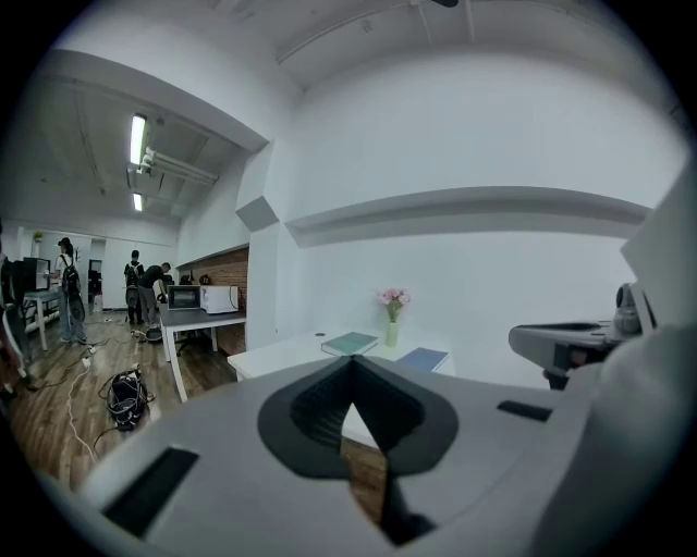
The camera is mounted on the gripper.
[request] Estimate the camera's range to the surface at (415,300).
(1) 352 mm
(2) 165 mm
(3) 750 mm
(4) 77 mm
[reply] (3) 750 mm
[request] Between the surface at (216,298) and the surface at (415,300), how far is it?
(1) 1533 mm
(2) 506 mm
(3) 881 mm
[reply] (1) 1533 mm
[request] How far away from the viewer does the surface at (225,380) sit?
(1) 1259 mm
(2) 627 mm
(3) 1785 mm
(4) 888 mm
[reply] (1) 1259 mm
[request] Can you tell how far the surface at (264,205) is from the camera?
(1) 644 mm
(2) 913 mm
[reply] (2) 913 mm
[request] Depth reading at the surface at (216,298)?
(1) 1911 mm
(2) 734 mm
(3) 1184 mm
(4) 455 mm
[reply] (3) 1184 mm
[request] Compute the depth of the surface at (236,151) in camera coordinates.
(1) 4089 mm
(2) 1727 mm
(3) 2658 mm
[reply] (2) 1727 mm
